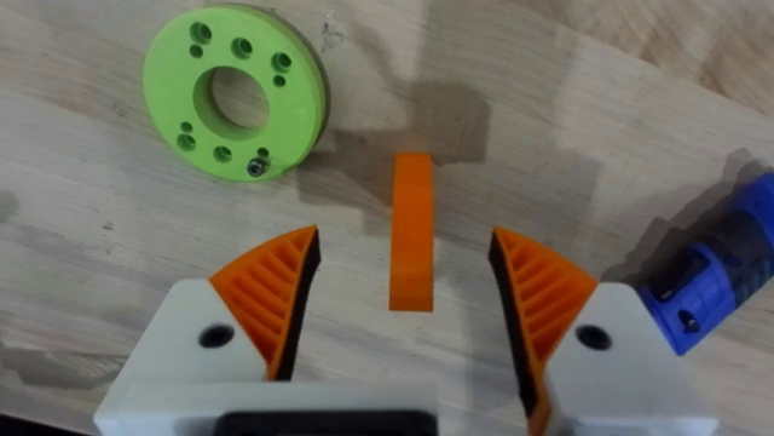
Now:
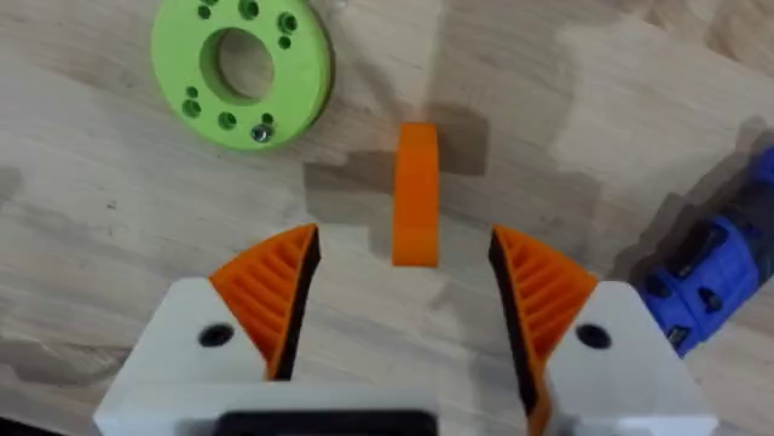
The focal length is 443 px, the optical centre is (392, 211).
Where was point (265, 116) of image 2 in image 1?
[261, 150]
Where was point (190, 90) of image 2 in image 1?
[184, 125]
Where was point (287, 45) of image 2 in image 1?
[281, 83]
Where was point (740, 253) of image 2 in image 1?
[719, 279]
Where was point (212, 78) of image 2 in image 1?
[206, 113]
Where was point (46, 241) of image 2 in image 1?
[44, 259]
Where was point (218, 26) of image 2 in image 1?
[211, 64]
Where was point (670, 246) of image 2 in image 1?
[654, 265]
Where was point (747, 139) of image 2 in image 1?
[733, 170]
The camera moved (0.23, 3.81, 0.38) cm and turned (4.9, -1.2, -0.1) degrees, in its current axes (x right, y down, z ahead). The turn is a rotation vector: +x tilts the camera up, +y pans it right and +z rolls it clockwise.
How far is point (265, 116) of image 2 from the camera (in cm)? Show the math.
In image 1: (261, 150)
Lens distortion: small
With the camera's turn undone = (261, 150) rotated by (-4.9, 1.2, 0.1) degrees = (272, 188)
Shift in y = 188 − 116 = 72 px
Pixels from centre = 188 − 211 = -23 px
Depth = (focal length × move down − pixels from centre × move ahead) ÷ shift = (443 × 3.81 − (-23) × 0.38) ÷ 72 = (1687.83 − (-8.74)) ÷ 72 = 1696.57 ÷ 72 = 23.6 cm
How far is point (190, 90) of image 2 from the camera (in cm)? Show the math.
In image 1: (184, 125)
Lens distortion: small
With the camera's turn undone = (184, 125) rotated by (-4.9, 1.2, 0.1) degrees = (198, 164)
Shift in y = 164 − 90 = 74 px
Pixels from centre = 164 − 211 = -47 px
Depth = (focal length × move down − pixels from centre × move ahead) ÷ shift = (443 × 3.81 − (-47) × 0.38) ÷ 74 = (1687.83 − (-17.86)) ÷ 74 = 1705.69 ÷ 74 = 23.0 cm
